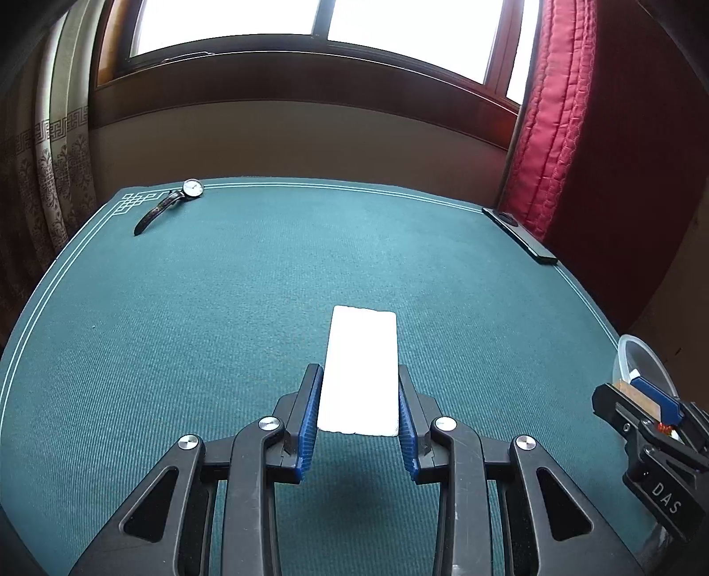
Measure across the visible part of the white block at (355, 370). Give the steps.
Actual size ≈ 2.9 cm
Endpoints: (324, 367), (397, 376)
Size in pixels = √((397 - 324)² + (376 - 367)²) = 74 px
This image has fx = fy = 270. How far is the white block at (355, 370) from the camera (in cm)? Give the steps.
Distance = focal length · actual size / size in pixels = 270 · 2.9 / 74 = 10.6 cm
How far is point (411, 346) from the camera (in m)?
0.192
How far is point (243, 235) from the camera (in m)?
0.256
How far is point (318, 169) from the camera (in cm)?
53.3
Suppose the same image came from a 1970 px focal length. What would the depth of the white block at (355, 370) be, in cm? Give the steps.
Distance = focal length · actual size / size in pixels = 1970 · 2.9 / 74 = 77.2 cm
